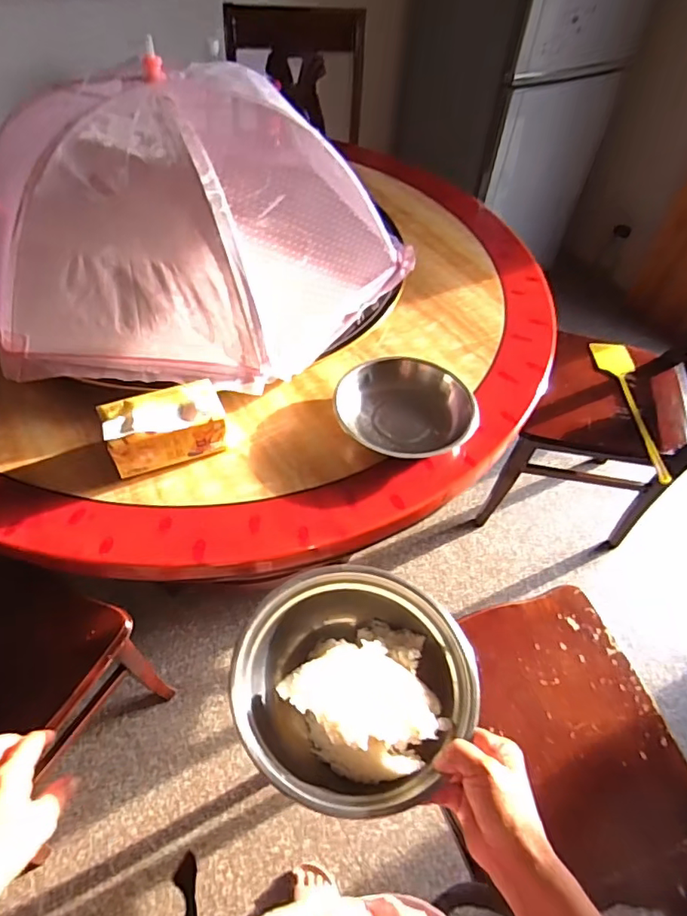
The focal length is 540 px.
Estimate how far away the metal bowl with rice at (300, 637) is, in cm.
47.5
